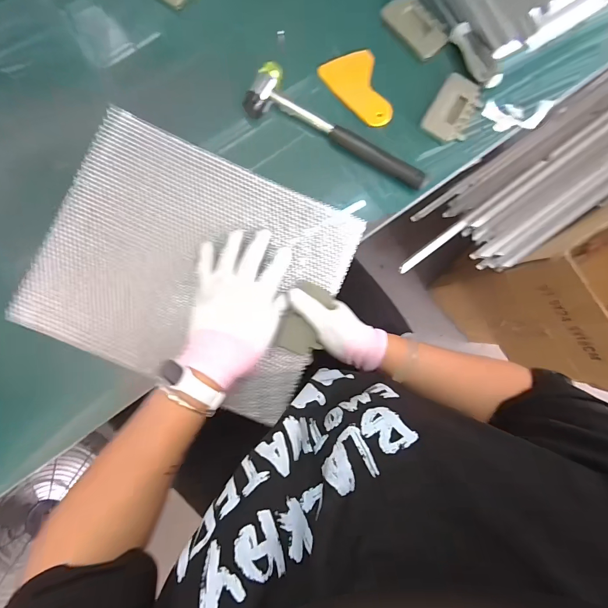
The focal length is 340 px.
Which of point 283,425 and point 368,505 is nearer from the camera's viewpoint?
point 368,505

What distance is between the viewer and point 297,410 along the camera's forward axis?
0.310 metres

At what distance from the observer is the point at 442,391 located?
15.15 inches

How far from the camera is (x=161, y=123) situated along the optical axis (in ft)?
3.834

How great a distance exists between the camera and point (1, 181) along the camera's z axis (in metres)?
0.745

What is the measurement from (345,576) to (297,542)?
4.4 centimetres

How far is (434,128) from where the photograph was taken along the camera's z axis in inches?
16.89

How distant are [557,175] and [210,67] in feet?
3.530

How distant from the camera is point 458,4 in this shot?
0.425m

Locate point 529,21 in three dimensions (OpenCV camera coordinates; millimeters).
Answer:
(251, -314, 373)

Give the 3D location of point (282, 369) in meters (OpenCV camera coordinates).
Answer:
(-0.027, 0.080, 0.411)

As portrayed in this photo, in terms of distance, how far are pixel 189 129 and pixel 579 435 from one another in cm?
138.4

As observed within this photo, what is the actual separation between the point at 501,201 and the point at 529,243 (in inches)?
3.49

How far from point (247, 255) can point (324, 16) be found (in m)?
0.994

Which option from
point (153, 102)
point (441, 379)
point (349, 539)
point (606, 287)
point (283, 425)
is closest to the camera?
point (349, 539)

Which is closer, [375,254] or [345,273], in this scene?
[345,273]

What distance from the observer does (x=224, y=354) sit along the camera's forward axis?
0.355m

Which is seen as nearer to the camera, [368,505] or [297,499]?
[368,505]

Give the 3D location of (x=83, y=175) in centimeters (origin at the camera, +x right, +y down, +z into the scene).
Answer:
(-25.6, -14.9, 38.9)

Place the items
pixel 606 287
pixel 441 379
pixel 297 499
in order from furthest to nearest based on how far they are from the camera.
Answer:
pixel 606 287 → pixel 441 379 → pixel 297 499

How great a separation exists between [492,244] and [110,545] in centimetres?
66.8

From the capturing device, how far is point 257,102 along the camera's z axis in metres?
0.405

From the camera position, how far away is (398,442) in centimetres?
25.1
